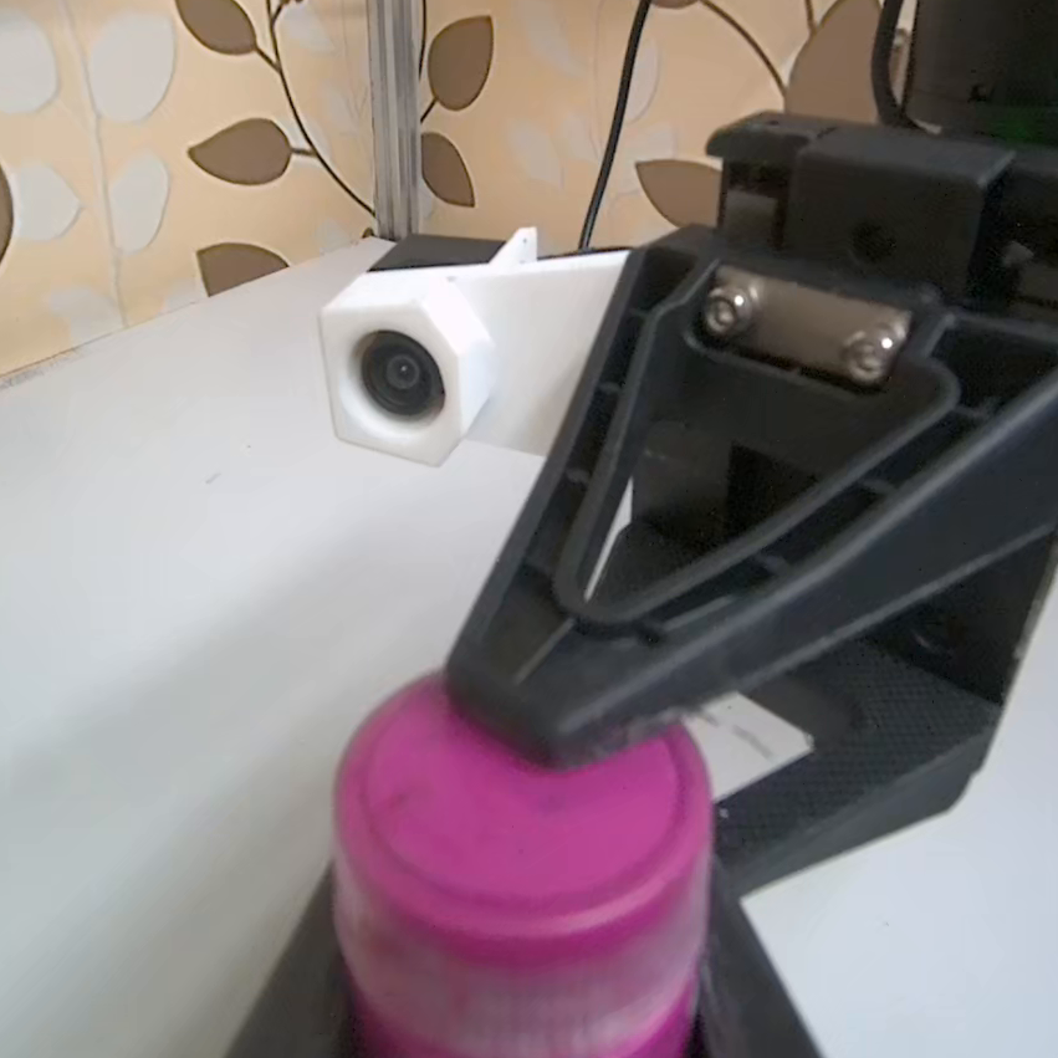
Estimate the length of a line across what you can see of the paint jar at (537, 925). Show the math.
Real size ~ 3.2 cm
Edges: (336, 925), (705, 925)
Size in the image = 705 - 336 = 369 px
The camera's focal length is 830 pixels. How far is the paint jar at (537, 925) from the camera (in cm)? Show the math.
Distance from the camera = focal length * real size / size in the image = 830 * 3.2 / 369 = 7.2 cm
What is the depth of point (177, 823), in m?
0.29
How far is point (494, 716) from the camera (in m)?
0.08
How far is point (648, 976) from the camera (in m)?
0.07
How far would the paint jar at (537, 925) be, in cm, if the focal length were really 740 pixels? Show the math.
Distance from the camera = focal length * real size / size in the image = 740 * 3.2 / 369 = 6.4 cm
